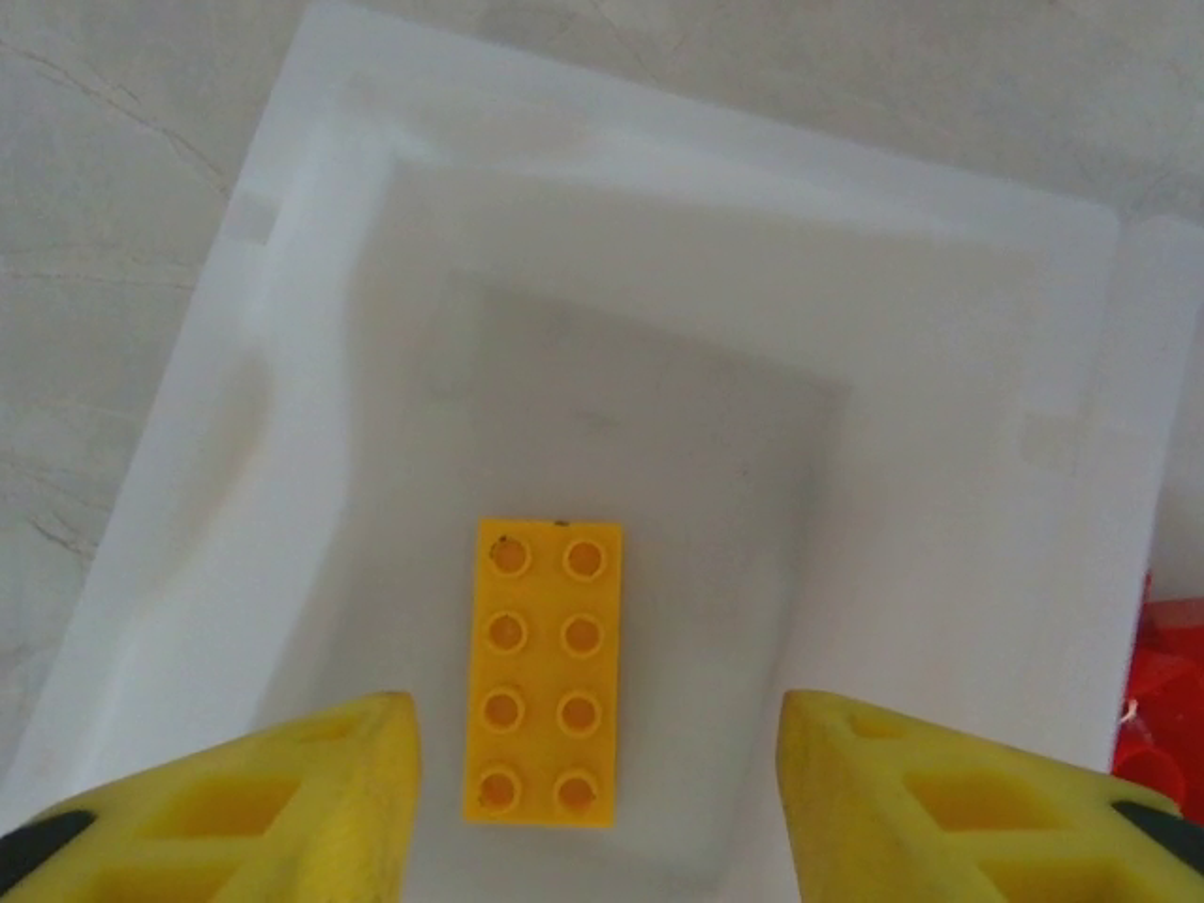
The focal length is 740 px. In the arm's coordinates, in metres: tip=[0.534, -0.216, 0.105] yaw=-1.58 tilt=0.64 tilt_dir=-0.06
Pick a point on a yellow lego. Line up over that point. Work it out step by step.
Yellow lego: at (546, 612)
Where the gripper would land: (585, 675)
Error right in the image ≈ -0.008 m
Error up in the image ≈ 0.013 m
Image right, in the arm's axes = (cos(yaw), sin(yaw)) = (cos(-1.58), sin(-1.58)) = (-0.009, -1.000)
Image up, in the arm's axes = (-sin(yaw), cos(yaw)) = (1.000, -0.009)
Move = error right × image right + error up × image up = -0.008 × (-0.009, -1.000) + 0.013 × (1.000, -0.009) = (0.013, 0.008) m
Target = tip + move = (0.534, -0.216) + (0.013, 0.008) = (0.547, -0.208) m
Distance to move = √(0.013² + 0.008²) = 0.015 m
Lined up to begin with (within 0.02 m)? 0.015 < 0.02, so yes
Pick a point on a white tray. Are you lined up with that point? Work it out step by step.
White tray: at (862, 386)
Where the gripper would land: (585, 675)
Error right in the image ≈ 0.063 m
Error up in the image ≈ 0.063 m
Image right, in the arm's axes = (cos(yaw), sin(yaw)) = (cos(-1.58), sin(-1.58)) = (-0.009, -1.000)
Image up, in the arm's axes = (-sin(yaw), cos(yaw)) = (1.000, -0.009)
Move = error right × image right + error up × image up = 0.063 × (-0.009, -1.000) + 0.063 × (1.000, -0.009) = (0.062, -0.064) m
Target = tip + move = (0.534, -0.216) + (0.062, -0.064) = (0.596, -0.280) m
Distance to move = √(0.062² + (-0.064)²) = 0.089 m
Lined up (within 0.02 m)? 0.089 ≥ 0.02, so no
